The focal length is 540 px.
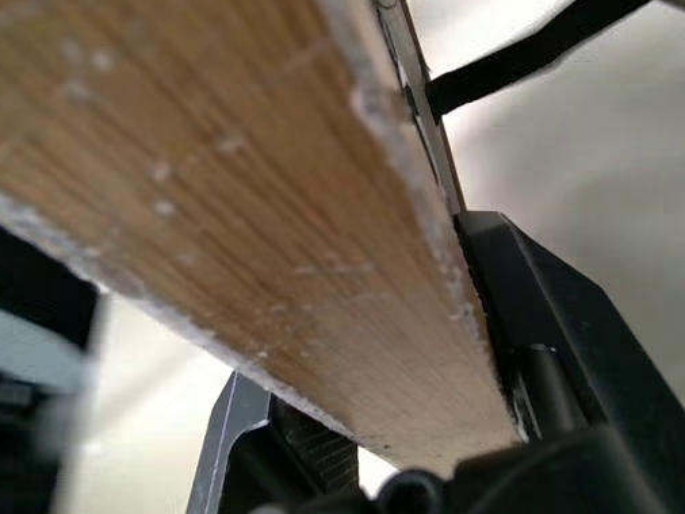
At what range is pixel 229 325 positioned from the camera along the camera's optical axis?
0.068 m

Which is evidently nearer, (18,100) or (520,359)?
(18,100)

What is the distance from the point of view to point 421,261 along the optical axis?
0.209 feet

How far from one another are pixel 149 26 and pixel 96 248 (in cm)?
2.6

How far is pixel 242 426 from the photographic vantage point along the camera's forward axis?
2.77 inches

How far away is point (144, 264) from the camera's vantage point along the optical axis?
0.059 metres

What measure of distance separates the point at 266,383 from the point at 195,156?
0.101ft

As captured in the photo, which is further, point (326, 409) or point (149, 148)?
point (326, 409)

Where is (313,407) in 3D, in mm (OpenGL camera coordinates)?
(-4, -19, -70)

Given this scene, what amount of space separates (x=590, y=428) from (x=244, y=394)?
0.145 ft

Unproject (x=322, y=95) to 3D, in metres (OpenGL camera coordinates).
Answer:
(-0.002, 0.014, -0.046)

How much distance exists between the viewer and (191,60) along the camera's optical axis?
1.67 inches

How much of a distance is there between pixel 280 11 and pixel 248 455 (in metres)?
0.054

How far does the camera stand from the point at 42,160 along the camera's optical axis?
0.048m

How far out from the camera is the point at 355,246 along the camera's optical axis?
6.1 cm

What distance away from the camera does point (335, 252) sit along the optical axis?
2.40 inches

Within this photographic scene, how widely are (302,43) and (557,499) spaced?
4.9 cm

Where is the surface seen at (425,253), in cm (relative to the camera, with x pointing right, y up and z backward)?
(1.0, 0.0, -6.3)

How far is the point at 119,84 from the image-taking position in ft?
0.142

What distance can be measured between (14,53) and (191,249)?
2.4 cm
